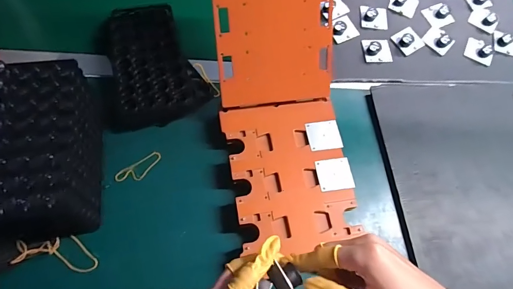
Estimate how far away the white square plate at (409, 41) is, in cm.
62.0
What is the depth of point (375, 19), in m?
0.621
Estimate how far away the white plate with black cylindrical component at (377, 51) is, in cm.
60.6
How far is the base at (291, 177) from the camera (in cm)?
49.5
